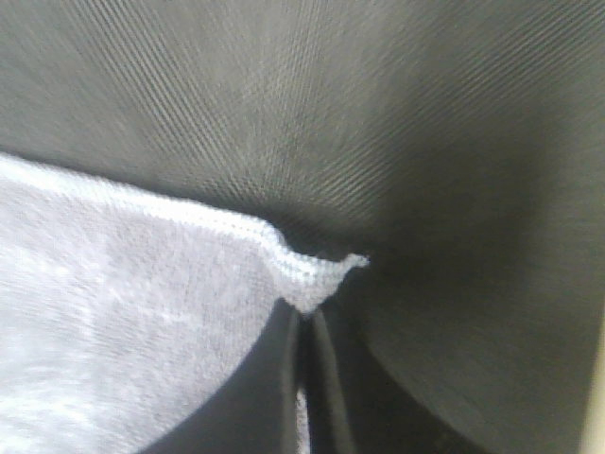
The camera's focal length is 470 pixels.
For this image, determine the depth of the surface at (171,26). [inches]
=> 5.5
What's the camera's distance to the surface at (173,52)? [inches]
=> 5.5
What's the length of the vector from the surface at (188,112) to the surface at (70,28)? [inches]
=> 1.6
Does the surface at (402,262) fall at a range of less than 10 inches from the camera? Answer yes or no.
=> yes
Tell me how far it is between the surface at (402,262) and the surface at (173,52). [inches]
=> 3.6
